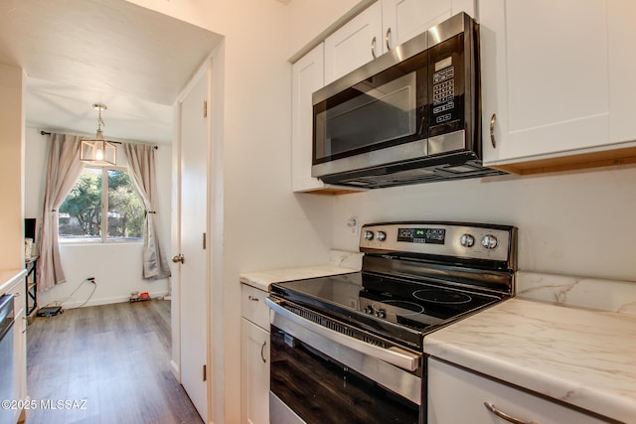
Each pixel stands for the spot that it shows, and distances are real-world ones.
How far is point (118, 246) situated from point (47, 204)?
98 cm

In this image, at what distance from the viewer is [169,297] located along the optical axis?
183 inches

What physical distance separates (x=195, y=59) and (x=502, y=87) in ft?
5.36

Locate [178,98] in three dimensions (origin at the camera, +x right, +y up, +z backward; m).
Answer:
(-1.06, 0.86, -2.35)

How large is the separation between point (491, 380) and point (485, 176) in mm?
859

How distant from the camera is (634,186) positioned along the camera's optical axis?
0.94 meters

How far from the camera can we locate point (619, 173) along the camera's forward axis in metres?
0.97

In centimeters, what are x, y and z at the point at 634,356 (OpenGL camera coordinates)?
(65, -30, -64)

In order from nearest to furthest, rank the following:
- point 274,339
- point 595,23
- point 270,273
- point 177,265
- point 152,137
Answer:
point 595,23 → point 274,339 → point 270,273 → point 177,265 → point 152,137

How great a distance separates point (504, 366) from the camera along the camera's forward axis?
2.05 ft

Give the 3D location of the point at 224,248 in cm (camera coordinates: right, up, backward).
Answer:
(-48, -19, -159)

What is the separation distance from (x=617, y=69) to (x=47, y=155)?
17.5 ft

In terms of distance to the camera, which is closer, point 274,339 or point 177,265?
point 274,339

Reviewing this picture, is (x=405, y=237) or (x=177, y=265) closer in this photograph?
(x=405, y=237)

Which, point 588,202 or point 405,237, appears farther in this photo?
point 405,237

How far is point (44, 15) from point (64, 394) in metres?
2.28

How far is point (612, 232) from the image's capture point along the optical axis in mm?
984

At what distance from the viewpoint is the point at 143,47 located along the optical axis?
165cm

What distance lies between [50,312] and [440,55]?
493 cm

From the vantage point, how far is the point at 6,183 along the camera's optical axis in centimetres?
183

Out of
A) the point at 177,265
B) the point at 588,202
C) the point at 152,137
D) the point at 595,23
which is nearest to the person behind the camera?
the point at 595,23

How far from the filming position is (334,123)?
1486mm

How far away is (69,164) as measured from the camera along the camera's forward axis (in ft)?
13.4
